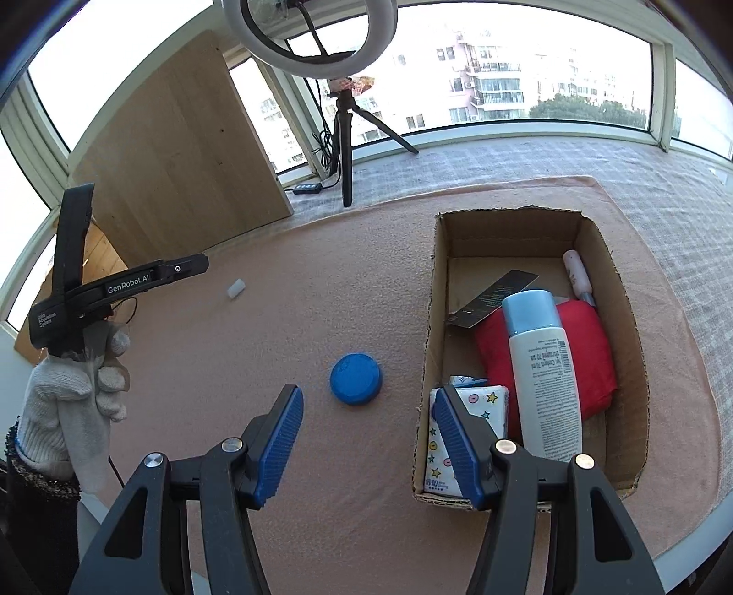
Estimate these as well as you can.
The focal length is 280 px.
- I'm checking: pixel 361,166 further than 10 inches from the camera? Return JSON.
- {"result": true}
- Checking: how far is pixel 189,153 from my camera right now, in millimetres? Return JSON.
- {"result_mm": 367}
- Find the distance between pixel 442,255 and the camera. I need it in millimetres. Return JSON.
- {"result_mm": 267}
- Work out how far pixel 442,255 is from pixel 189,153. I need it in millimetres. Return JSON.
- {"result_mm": 465}
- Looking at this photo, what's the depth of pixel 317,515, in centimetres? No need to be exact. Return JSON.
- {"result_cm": 20}
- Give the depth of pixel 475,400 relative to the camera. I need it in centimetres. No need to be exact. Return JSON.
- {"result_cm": 16}
